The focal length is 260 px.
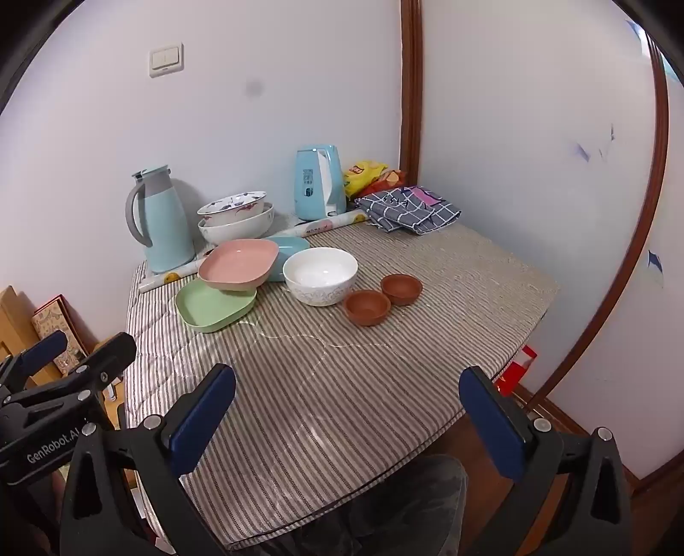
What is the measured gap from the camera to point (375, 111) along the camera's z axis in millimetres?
754

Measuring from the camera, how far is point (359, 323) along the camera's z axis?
0.39 meters

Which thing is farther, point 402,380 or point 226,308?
point 226,308

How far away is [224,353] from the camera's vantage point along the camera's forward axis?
0.35 metres

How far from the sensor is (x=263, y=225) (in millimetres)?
562

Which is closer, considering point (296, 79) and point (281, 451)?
point (281, 451)

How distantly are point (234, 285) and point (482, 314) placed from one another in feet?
1.40

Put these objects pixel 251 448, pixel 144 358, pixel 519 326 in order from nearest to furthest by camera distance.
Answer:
pixel 251 448 < pixel 144 358 < pixel 519 326

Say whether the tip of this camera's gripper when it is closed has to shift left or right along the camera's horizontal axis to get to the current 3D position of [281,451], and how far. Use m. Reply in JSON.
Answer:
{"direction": "left", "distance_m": 0.073}

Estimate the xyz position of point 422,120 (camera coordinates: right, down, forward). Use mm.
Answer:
(281, -640, 808)

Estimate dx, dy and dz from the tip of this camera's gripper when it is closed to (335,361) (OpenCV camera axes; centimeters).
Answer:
(-1.7, 5.9, 21.8)

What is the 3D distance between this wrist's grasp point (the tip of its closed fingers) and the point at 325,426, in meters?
0.19

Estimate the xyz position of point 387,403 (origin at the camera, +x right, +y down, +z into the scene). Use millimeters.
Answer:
(50, 137, 299)

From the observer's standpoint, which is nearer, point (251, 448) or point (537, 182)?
point (251, 448)

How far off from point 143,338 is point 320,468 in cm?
36.9

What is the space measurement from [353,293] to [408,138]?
752mm

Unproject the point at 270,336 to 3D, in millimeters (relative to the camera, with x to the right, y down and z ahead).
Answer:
(-115, 68, 381)

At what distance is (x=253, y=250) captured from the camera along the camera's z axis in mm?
492

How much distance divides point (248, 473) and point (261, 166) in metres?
0.71

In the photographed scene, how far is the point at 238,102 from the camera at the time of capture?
1.684ft

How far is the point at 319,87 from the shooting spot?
608mm

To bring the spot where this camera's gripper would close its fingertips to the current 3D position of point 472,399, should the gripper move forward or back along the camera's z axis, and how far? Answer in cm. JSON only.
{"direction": "back", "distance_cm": 3.6}

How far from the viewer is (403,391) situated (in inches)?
12.28

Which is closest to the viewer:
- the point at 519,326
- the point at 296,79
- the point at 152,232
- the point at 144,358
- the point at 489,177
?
the point at 144,358

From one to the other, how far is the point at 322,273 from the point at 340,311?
0.08 meters

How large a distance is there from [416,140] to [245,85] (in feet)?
2.11

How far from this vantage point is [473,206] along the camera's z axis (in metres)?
0.80
